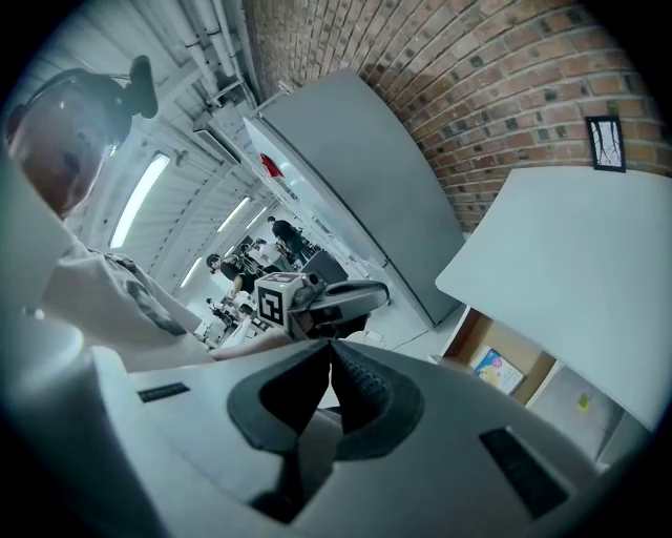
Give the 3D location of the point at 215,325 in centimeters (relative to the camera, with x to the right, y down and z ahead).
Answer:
(-291.4, 152.9, 324.6)

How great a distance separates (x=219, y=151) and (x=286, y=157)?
2.24 metres

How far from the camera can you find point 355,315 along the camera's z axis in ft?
0.66

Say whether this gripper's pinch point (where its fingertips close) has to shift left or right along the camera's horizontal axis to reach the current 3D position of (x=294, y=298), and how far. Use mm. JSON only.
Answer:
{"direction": "left", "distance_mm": 51}

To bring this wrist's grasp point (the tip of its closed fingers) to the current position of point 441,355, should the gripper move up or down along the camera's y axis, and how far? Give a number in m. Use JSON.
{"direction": "down", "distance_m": 0.243}

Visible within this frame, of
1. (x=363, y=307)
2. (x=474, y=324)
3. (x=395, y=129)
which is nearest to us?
(x=363, y=307)

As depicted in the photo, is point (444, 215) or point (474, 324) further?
point (444, 215)

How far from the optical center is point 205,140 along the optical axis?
1.30m

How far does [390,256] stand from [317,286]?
1.783 feet

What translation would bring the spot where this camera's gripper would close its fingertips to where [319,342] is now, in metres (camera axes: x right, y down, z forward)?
(-0.002, -0.001, -0.009)

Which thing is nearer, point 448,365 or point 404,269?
point 448,365

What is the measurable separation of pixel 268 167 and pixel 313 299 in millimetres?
787

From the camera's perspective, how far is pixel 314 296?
24.3 cm

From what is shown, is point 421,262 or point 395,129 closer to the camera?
point 395,129

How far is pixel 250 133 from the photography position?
21.22 inches

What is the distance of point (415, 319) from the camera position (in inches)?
44.19

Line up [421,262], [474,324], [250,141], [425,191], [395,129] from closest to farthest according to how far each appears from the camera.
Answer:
1. [474,324]
2. [395,129]
3. [425,191]
4. [421,262]
5. [250,141]

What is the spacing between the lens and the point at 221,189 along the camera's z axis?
3.00m

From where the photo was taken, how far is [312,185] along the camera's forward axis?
56.9 centimetres

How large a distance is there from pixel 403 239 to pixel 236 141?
4.274 ft

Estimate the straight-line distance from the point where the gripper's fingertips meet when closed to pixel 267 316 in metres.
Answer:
0.15

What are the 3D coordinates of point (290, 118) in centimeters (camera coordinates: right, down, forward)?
(-17.0, -56.2, 47.8)

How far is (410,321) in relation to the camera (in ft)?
3.79

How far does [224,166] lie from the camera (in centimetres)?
241.1

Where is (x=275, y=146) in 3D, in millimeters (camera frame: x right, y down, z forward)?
(-217, -432, 493)

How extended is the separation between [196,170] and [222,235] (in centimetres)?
199.5

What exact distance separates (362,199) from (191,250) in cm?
480.5
